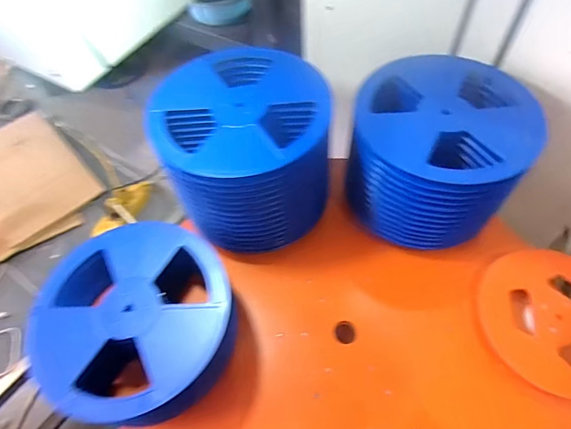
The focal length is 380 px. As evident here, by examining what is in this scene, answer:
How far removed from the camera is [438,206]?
2.251ft

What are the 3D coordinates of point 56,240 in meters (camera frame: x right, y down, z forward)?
(-0.547, 0.061, 0.916)

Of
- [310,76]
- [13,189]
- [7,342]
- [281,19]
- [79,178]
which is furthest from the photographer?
[281,19]

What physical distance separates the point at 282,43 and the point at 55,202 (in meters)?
1.110

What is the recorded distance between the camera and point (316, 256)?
2.814ft

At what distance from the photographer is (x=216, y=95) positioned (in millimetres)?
701

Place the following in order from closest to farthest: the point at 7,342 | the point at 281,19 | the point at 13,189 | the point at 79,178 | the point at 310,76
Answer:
1. the point at 310,76
2. the point at 7,342
3. the point at 13,189
4. the point at 79,178
5. the point at 281,19

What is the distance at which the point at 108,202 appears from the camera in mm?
891

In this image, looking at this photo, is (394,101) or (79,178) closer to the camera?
(394,101)

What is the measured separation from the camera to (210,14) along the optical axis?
1.630 meters

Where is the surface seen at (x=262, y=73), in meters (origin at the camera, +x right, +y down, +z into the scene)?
(-0.044, -0.269, 0.733)

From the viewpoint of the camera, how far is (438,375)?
2.232 ft

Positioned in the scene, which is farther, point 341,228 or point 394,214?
point 341,228

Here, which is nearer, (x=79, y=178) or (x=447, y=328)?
(x=447, y=328)

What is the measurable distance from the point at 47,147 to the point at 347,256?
88.4cm

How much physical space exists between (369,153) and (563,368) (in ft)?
1.632

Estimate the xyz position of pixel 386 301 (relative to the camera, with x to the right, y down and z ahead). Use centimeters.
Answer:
(20.1, 17.2, 76.2)

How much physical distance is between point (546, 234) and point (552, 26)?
52.0 centimetres

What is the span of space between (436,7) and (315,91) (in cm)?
34.3

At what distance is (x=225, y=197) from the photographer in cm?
72.5

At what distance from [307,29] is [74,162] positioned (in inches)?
29.47

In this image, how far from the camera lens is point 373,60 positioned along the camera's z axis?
0.920 m

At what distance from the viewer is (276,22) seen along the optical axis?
5.247ft
